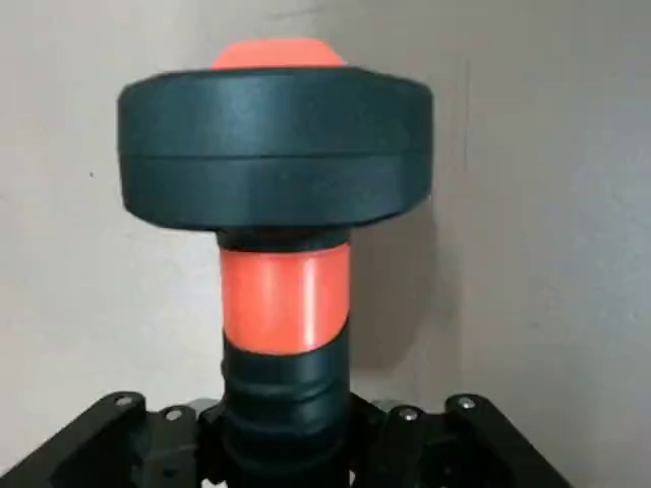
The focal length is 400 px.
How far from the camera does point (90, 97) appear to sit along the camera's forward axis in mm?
184

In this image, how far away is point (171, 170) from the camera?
0.07 metres

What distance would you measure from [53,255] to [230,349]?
16.4 centimetres

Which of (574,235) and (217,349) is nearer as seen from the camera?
(574,235)

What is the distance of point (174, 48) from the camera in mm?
175

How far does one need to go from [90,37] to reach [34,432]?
23.2cm

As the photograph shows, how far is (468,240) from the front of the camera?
0.630 ft

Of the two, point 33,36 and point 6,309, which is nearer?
point 33,36

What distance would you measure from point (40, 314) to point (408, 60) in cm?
23.4

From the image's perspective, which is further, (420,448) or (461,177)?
(461,177)

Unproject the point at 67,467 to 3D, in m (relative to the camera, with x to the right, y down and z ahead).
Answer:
(-0.056, 0.047, 0.084)

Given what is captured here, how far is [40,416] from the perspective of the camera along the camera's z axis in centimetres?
23.9

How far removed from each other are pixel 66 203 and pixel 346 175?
0.607 ft

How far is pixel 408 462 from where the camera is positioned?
0.297 ft

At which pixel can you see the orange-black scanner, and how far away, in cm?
[276, 203], 7.2 cm

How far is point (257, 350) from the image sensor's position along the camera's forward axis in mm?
94

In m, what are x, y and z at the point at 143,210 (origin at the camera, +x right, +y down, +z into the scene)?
(-0.036, -0.008, 0.077)

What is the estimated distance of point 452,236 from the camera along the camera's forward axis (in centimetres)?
19.2
